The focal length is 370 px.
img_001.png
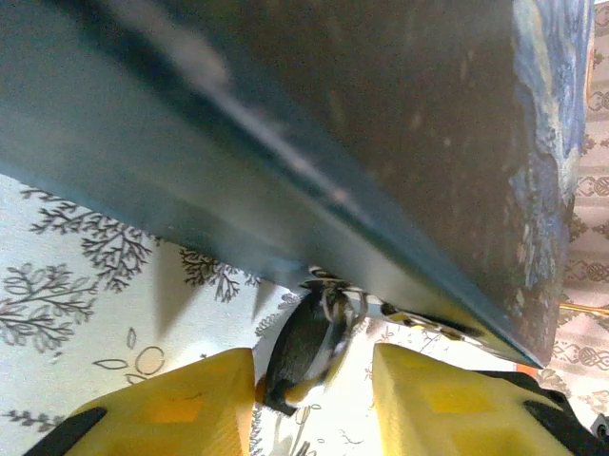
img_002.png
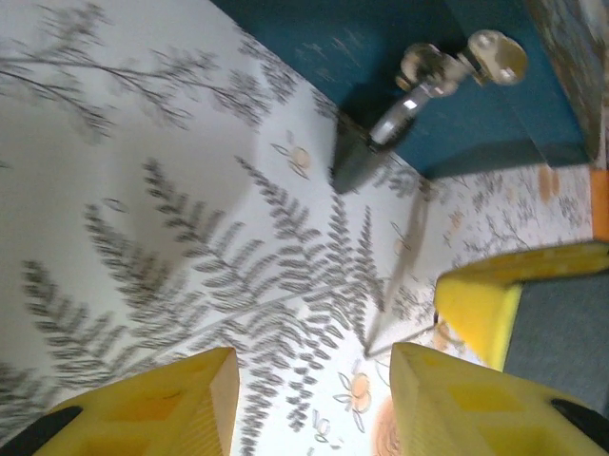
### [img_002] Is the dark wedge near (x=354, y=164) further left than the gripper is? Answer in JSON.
{"estimate": false}

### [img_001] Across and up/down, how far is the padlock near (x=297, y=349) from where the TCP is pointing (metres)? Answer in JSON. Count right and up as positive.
{"right_m": -0.004, "up_m": 0.005}

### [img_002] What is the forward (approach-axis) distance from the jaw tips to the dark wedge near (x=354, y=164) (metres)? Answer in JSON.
{"estimate_m": 0.061}

